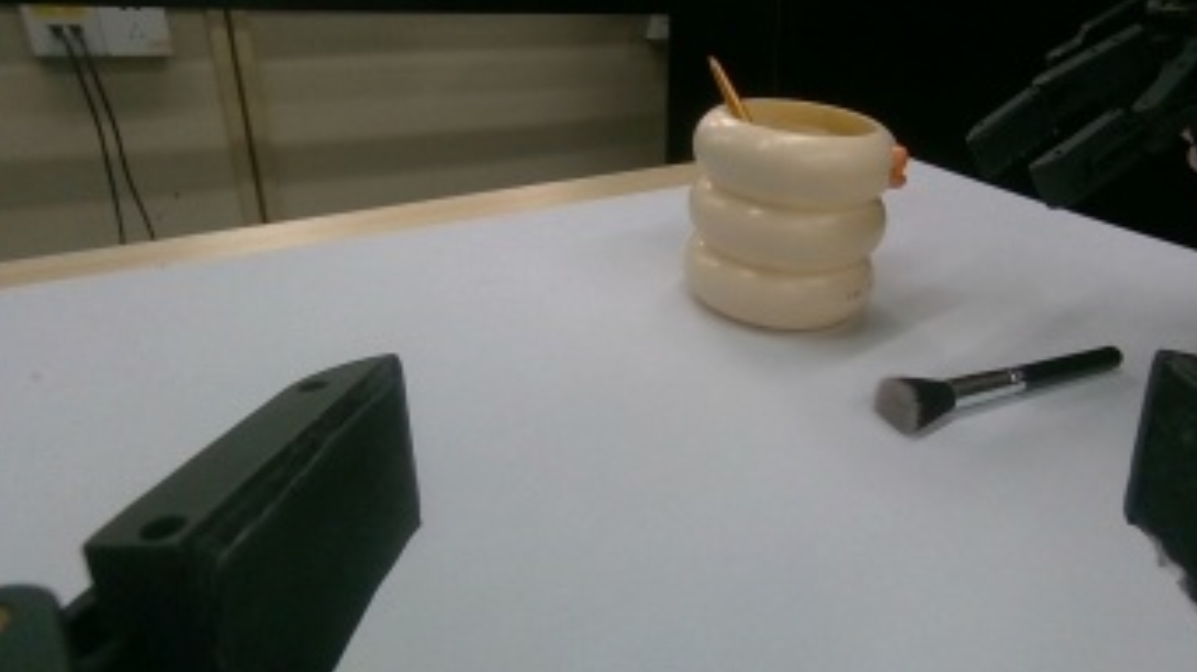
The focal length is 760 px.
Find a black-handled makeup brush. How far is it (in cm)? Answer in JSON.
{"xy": [999, 386], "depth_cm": 34.1}
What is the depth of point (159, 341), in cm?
32.4
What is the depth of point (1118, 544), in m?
0.27
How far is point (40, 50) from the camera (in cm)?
111.1
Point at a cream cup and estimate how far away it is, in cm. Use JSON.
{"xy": [785, 218], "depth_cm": 35.7}
